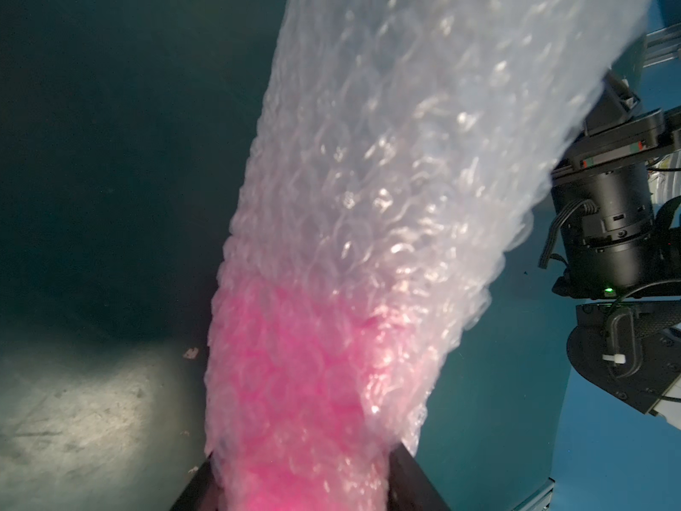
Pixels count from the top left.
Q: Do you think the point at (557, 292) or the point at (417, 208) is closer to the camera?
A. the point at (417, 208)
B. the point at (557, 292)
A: A
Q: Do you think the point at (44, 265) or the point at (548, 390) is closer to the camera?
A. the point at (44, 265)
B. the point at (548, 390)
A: A
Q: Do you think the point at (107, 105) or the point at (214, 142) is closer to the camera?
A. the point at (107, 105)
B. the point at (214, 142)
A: A
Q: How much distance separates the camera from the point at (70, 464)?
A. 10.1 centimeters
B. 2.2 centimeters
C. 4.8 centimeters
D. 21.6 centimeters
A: A
